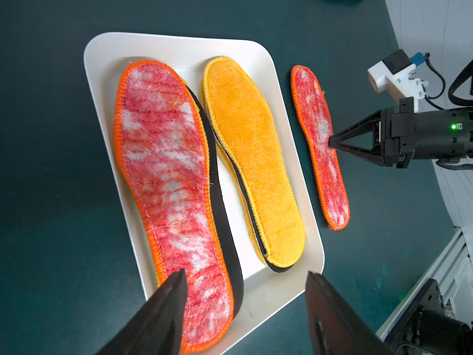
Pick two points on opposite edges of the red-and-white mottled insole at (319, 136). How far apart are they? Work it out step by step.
Real size ≈ 23.5 cm
Edges: (300, 65), (343, 227)
Size in pixels = √((343 − 300)² + (227 − 65)²) = 168 px
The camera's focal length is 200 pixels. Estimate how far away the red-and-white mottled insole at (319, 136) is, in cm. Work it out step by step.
Depth = focal length × real size / size in pixels = 200 × 23.5 / 168 = 28.0 cm
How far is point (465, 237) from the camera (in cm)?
50.0
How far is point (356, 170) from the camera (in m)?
0.342
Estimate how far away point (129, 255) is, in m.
0.180
